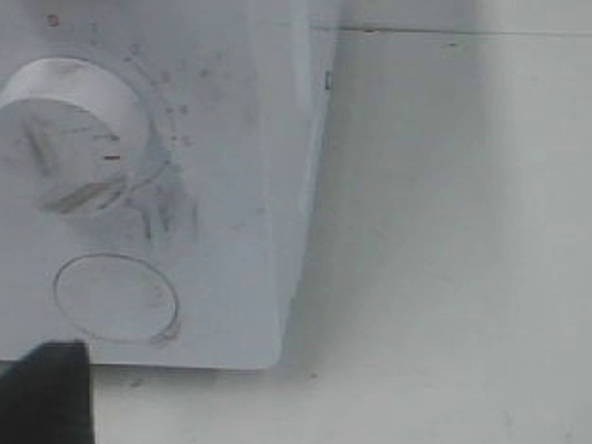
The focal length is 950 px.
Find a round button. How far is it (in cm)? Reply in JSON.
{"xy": [111, 296], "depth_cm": 27.6}
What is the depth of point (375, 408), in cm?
30.3
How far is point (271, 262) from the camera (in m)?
0.267
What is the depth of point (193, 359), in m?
0.291
